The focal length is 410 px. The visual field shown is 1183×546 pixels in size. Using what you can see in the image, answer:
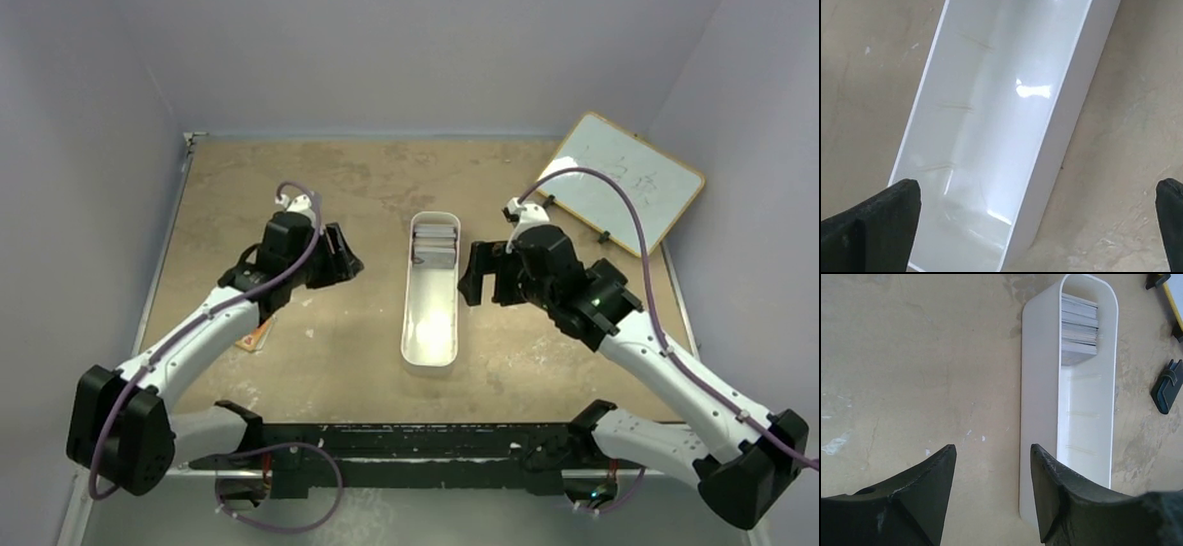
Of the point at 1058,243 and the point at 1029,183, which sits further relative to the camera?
the point at 1058,243

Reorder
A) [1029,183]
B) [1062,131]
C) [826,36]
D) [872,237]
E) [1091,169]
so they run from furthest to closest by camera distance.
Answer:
[826,36] > [1091,169] > [1062,131] > [1029,183] > [872,237]

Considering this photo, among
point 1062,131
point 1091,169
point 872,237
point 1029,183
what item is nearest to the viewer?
point 872,237

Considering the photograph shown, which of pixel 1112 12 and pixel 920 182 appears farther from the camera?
pixel 920 182

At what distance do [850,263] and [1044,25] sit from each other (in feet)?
0.914

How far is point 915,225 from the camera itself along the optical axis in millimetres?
147

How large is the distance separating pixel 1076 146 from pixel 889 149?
18.4 centimetres

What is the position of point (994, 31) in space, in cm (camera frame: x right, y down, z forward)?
(-0.6, -9.0, 35.4)

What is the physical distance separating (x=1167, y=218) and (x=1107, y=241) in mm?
198

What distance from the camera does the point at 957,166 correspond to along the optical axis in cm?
37.2

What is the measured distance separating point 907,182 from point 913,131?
6.37 inches

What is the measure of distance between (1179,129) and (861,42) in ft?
1.012

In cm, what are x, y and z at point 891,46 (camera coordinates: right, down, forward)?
(-10.5, -8.5, 39.9)

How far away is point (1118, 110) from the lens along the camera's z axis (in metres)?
0.315

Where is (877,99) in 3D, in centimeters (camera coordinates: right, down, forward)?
(-12.1, -3.5, 40.6)

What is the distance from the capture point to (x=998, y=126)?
35.6 cm

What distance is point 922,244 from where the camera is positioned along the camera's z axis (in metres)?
0.324

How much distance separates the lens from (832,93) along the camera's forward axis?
42.7 cm

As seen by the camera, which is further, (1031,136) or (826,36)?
(826,36)

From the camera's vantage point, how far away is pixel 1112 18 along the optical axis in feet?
1.013

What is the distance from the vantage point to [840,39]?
42.3 centimetres

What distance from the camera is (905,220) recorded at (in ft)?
0.448

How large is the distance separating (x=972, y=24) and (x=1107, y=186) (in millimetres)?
167
